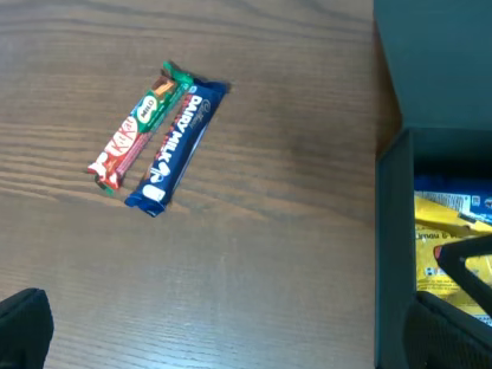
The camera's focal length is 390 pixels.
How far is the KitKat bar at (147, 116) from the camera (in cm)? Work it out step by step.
Actual size ≈ 14.0 cm
Edge pixels: (98, 183), (181, 71)
Size in pixels = sqrt((181 - 98)^2 + (183 - 71)^2) = 139 px
Depth = focal length * actual size / size in pixels = 390 * 14.0 / 139 = 39.3 cm
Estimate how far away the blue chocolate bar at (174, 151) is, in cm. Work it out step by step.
Actual size ≈ 14.3 cm
Edge pixels: (143, 209), (212, 82)
Size in pixels = sqrt((212 - 143)^2 + (209 - 82)^2) = 145 px
Depth = focal length * actual size / size in pixels = 390 * 14.3 / 145 = 38.5 cm
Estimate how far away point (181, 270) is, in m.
0.35
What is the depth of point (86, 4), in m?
0.45
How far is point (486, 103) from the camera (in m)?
0.29
